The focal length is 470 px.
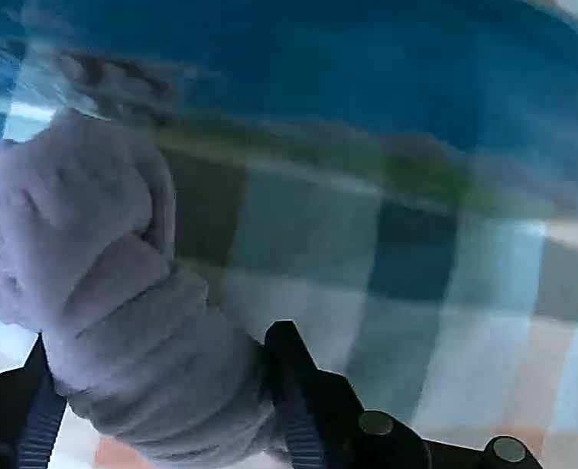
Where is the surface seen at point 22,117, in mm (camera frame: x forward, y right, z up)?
(114, -73, 33)

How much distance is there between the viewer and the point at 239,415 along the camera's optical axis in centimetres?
9.9

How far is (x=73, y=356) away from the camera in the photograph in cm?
8.3

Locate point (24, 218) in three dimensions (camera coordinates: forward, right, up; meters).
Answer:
(0.080, -0.050, 0.003)

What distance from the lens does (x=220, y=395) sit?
0.315 ft

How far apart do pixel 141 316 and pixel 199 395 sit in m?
0.021

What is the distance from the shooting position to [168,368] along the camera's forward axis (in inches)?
3.55

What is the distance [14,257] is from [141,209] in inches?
1.09

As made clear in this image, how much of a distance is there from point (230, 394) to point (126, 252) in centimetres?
3.8

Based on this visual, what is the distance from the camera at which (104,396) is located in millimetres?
86

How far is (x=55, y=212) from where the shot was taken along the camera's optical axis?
81 mm

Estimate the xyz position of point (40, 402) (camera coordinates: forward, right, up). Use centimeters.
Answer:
(7.8, -4.6, -3.4)

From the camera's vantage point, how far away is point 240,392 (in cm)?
10.0

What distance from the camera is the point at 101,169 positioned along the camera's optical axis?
0.290 feet

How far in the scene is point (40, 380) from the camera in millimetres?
81
